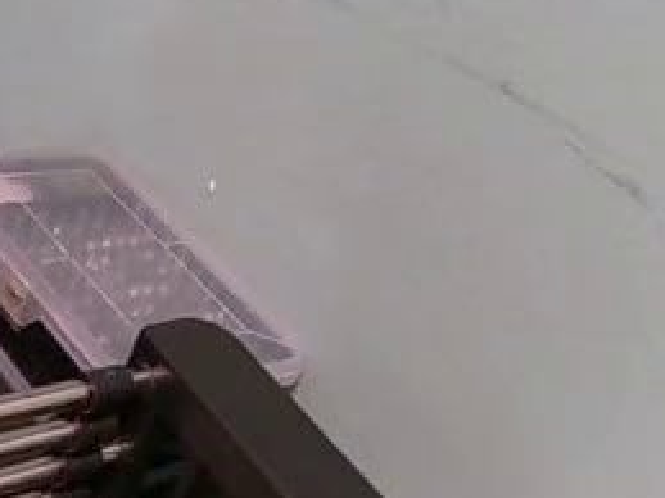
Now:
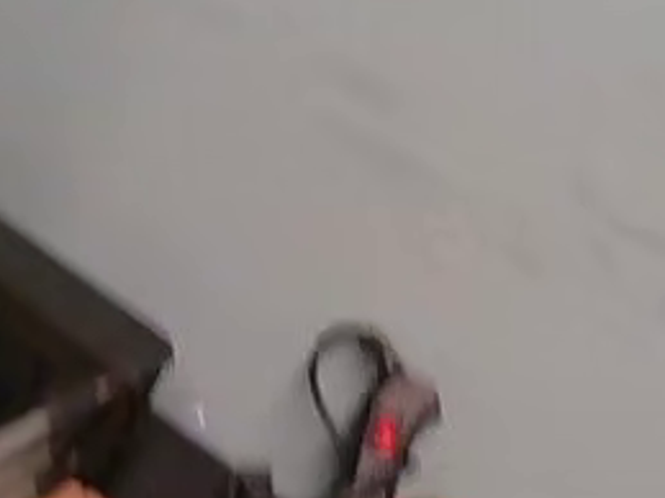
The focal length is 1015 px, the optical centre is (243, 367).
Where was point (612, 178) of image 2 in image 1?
out of view
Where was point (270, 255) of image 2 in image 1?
out of view
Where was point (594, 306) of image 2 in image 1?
out of view
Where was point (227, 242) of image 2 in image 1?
out of view
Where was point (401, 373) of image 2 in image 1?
out of view
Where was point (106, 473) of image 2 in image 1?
out of view
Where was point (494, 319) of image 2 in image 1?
out of view
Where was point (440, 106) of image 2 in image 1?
out of view
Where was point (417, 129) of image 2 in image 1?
out of view
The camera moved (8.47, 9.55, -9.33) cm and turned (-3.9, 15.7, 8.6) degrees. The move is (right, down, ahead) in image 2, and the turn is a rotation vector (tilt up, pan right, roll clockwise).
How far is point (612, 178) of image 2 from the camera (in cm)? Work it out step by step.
Same point in image 1: out of view, so can't triangulate
Depth by eye ≈ 33.6 cm
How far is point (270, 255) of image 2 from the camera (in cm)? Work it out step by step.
Same point in image 1: out of view, so can't triangulate
Depth by eye ≈ 40.8 cm
